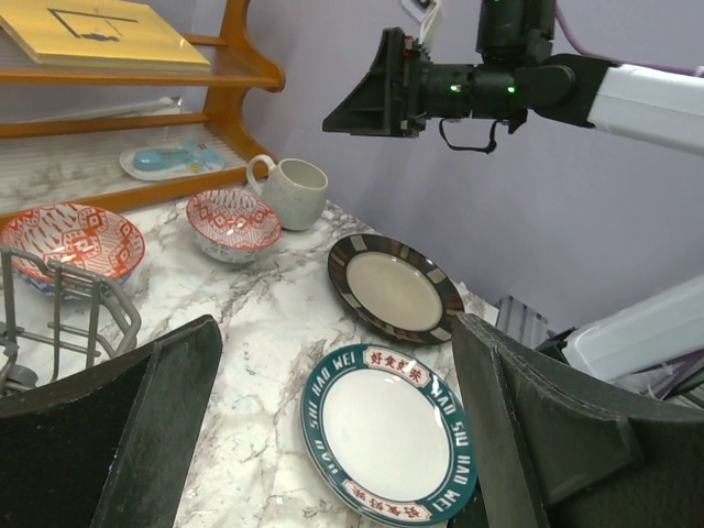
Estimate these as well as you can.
<question>Is the point at x=202, y=353 further back in the scene than the point at x=384, y=306? True or false?</question>
<answer>false</answer>
<question>Is the point at x=216, y=66 further back in the scene than the point at x=455, y=468? True or false?</question>
<answer>true</answer>
<question>Is the point at x=475, y=222 further back in the scene than the point at x=427, y=77? True or false?</question>
<answer>true</answer>
<question>Find the distance between the point at x=66, y=362 and the camera.</question>
<answer>38.2 centimeters</answer>
<question>distance the point at x=202, y=353 and the point at x=455, y=468</question>
<answer>39.3 centimeters</answer>
